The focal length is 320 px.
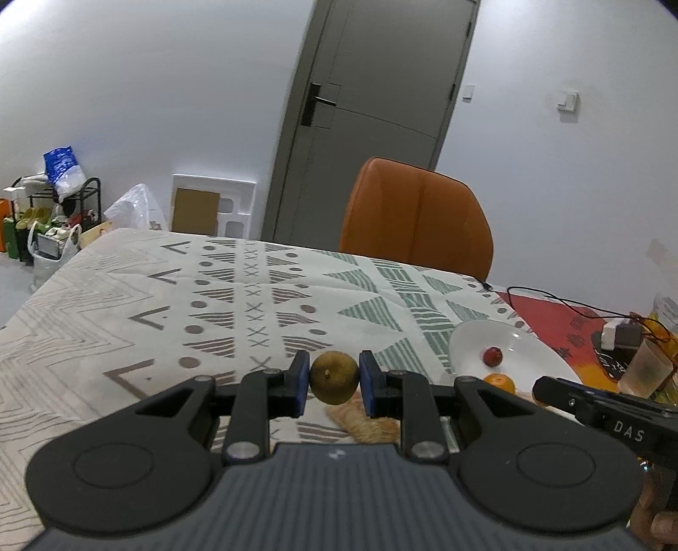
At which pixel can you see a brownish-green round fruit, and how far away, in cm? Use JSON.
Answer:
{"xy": [334, 377], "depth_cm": 12.7}

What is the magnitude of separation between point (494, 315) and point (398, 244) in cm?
38.5

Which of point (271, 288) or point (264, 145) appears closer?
point (271, 288)

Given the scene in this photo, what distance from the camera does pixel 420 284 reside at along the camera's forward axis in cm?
50.6

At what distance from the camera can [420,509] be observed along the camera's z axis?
4.2cm

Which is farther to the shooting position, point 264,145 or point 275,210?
point 275,210

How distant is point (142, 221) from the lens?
1.285 meters

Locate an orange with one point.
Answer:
[500, 384]

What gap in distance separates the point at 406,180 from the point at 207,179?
1.128 metres

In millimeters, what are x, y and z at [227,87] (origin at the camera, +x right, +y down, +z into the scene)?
(-542, -974, 1285)

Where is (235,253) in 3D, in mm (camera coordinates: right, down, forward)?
(-147, -43, 440)

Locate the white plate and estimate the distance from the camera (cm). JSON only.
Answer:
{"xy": [470, 339], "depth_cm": 34.9}

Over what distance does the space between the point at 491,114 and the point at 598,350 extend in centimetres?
121.9

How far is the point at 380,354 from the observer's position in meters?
0.322

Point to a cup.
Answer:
(644, 369)

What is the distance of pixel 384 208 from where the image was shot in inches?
29.29

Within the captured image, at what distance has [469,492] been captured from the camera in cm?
4.5

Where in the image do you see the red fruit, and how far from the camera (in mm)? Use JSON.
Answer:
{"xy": [493, 356], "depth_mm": 338}

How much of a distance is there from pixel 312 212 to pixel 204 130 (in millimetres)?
751

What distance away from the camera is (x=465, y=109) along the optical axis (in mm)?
1417

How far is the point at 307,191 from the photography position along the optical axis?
1645 millimetres

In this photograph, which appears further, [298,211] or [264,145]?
[298,211]
